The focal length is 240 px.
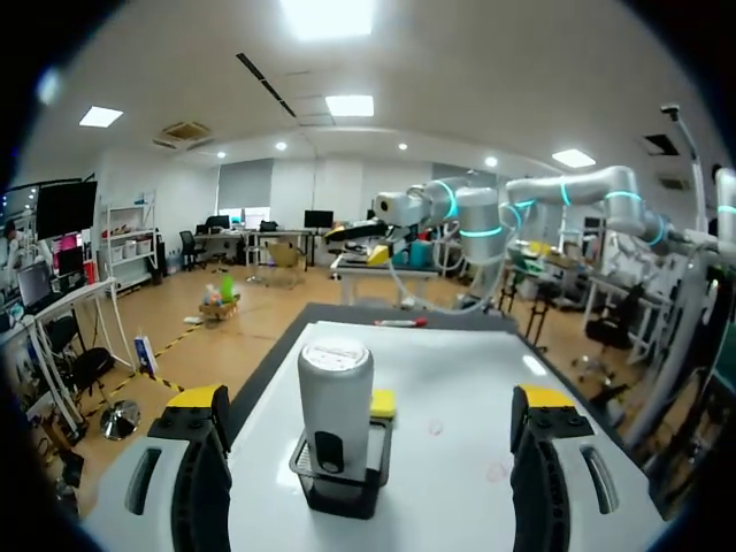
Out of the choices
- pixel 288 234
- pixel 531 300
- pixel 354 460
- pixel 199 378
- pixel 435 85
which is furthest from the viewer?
pixel 288 234

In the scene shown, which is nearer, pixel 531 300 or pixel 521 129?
pixel 521 129

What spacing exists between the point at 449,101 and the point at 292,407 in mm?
3227

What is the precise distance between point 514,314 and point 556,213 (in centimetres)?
287.2

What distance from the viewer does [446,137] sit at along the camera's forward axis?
3.356m

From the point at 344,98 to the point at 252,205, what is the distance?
3.470 meters

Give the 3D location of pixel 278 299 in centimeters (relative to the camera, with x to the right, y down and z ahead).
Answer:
(-125.0, 19.5, 302.8)

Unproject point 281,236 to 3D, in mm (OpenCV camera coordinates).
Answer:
(-1868, -974, 4585)

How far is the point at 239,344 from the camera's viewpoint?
6.082ft

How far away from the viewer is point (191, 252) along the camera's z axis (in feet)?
13.753

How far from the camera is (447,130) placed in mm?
3143

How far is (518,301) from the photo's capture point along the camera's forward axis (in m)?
3.462

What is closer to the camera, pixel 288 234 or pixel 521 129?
pixel 521 129

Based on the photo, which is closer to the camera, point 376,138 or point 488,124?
point 488,124

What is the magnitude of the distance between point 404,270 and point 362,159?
13.371 ft

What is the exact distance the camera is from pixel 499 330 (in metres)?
0.659

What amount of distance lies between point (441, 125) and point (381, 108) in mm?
969

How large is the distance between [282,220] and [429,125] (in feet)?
11.721

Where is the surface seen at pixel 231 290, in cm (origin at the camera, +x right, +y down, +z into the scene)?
(-155.4, 6.1, 233.8)

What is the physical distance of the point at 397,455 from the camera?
25.9 cm

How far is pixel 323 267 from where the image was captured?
16.520ft

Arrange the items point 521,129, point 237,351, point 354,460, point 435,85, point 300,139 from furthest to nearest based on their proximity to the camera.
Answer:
point 300,139 > point 521,129 > point 435,85 > point 237,351 > point 354,460

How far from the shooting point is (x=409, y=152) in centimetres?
430.0
